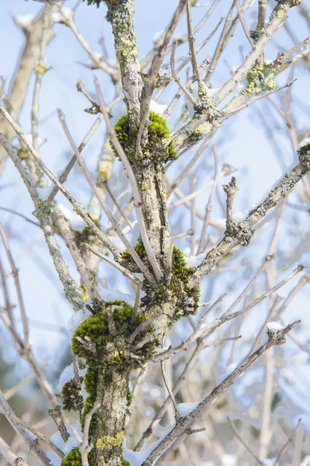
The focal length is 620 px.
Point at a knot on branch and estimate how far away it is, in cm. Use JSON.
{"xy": [168, 286], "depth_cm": 78.6}
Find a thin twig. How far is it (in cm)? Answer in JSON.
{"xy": [134, 189], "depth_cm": 67.8}
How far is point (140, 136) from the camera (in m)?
0.768
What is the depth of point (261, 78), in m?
0.963
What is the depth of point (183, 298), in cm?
79.4
